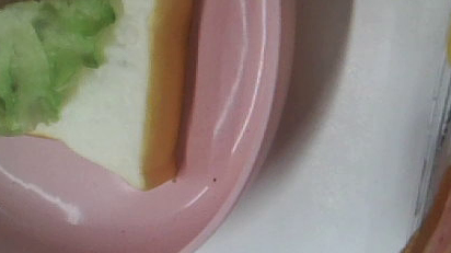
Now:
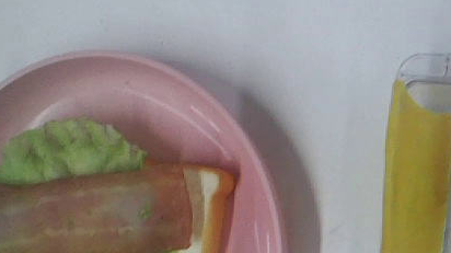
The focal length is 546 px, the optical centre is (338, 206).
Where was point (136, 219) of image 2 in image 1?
out of view
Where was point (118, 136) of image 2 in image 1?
out of view
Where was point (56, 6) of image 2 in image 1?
out of view
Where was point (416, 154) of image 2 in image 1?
out of view
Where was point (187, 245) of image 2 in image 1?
out of view
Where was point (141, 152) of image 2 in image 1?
out of view
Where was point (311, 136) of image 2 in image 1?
out of view
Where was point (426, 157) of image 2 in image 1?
out of view
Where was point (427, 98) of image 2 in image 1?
out of view
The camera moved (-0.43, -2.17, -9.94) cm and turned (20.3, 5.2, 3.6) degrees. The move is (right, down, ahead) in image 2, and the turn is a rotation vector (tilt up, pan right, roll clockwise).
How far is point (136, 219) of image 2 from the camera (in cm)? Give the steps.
Match in image 1: out of view, so can't triangulate
Depth ≈ 27.1 cm
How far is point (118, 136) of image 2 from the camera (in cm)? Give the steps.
Match in image 1: out of view, so can't triangulate
Depth ≈ 27.7 cm
